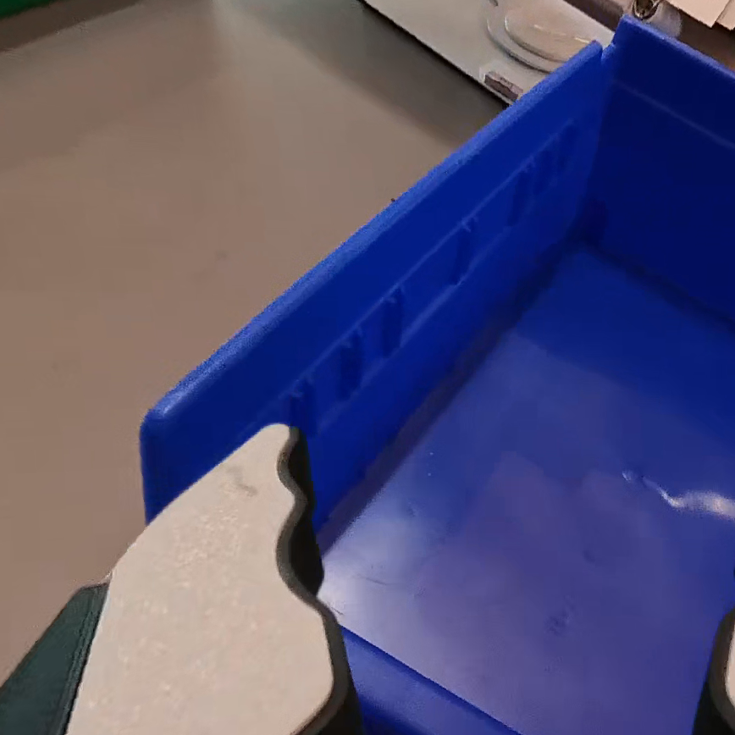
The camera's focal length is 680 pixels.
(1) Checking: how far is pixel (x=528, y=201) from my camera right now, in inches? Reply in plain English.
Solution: Along the camera's viewing axis, pixel (x=528, y=201) is 11.4 in out.
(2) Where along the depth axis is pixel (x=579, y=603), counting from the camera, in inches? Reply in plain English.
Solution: Pixel (x=579, y=603) lies at roughly 9.2 in from the camera.
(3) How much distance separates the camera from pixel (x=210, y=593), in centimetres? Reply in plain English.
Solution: The distance from the camera to pixel (x=210, y=593) is 8.9 cm.
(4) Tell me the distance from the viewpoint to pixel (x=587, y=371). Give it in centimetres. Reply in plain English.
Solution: The camera is separated from pixel (x=587, y=371) by 30.8 cm.
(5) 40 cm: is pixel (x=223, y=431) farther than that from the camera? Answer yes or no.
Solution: no
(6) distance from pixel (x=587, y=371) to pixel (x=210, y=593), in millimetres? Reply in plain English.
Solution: The direct distance between pixel (x=587, y=371) and pixel (x=210, y=593) works out to 253 mm.
